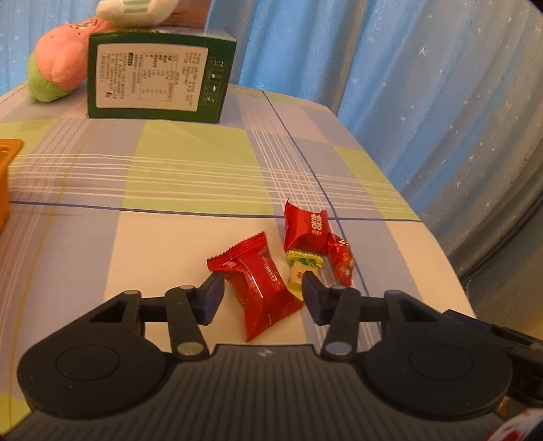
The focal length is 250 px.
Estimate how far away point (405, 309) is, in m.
0.079
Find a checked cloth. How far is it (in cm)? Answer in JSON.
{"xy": [190, 170], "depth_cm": 26.6}
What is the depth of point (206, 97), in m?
0.320
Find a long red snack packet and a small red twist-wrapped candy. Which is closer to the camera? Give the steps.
Long red snack packet: pixel (261, 281), depth ≈ 15.7 cm
Small red twist-wrapped candy: pixel (341, 259), depth ≈ 20.8 cm
Comparison: 15.7 < 20.8
Closer to the camera: long red snack packet
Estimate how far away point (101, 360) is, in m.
0.047
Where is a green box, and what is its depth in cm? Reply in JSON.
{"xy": [152, 74], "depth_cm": 27.6}
